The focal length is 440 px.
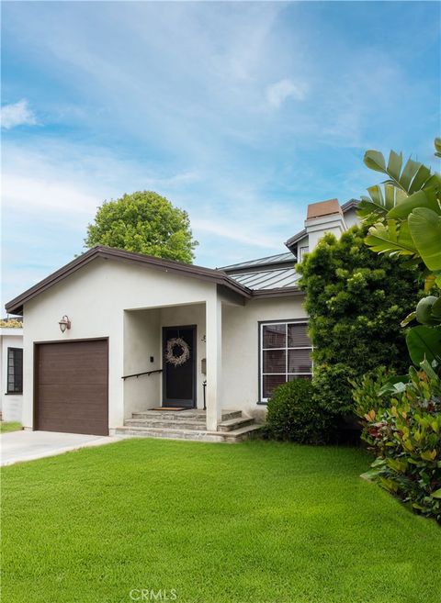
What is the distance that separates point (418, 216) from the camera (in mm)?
3570

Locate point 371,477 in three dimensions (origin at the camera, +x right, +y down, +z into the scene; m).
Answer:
(1.97, 2.29, 5.68)

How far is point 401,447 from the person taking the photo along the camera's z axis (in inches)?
183

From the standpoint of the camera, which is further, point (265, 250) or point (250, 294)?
point (265, 250)

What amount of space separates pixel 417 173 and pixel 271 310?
6.41 metres

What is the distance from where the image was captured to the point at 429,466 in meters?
3.99

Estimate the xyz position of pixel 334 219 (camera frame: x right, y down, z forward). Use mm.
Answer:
(2639, -1887, 10070)

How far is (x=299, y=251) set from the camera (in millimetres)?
13336

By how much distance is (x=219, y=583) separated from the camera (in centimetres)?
341

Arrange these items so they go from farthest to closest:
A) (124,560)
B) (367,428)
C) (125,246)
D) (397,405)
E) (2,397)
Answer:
(125,246), (2,397), (367,428), (397,405), (124,560)

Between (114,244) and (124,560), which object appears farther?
(114,244)

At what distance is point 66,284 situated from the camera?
12.4 meters

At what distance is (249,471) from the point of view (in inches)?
271

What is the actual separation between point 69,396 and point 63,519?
25.3 feet

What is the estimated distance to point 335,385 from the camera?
8.05 m

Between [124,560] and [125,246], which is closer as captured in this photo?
[124,560]

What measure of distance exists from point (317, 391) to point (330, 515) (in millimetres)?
4124

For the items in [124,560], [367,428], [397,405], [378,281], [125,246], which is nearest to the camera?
[124,560]

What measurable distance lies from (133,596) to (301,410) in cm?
615

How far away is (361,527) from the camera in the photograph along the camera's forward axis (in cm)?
450

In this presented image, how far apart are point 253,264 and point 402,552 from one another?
1251 centimetres

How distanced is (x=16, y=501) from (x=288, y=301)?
7321 millimetres

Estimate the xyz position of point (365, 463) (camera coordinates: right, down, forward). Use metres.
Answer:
(2.45, 2.76, 7.40)
